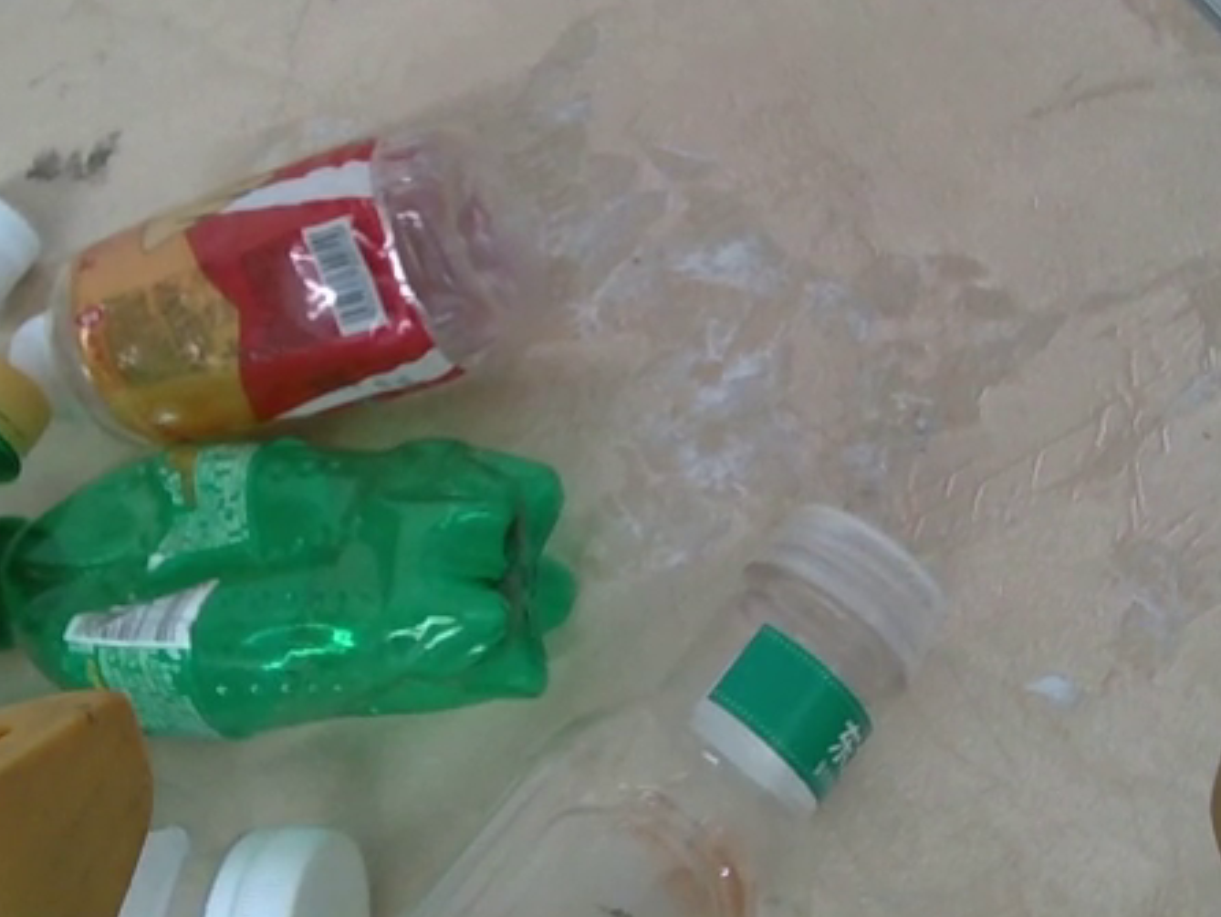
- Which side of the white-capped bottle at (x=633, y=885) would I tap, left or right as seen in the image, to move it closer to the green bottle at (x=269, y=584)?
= right
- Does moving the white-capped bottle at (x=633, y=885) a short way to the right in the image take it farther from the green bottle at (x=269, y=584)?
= yes
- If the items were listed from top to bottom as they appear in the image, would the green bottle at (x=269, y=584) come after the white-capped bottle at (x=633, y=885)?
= no
